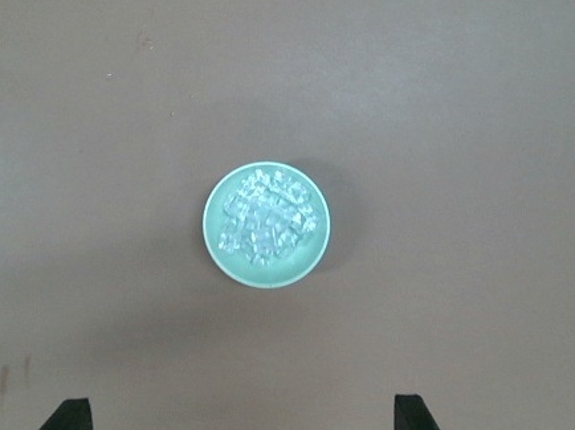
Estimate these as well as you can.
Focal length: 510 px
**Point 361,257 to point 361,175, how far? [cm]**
9.5

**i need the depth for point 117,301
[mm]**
607

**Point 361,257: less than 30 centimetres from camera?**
no

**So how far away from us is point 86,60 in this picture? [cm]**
56.9

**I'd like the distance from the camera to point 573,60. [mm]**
560

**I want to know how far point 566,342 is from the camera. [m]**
0.604

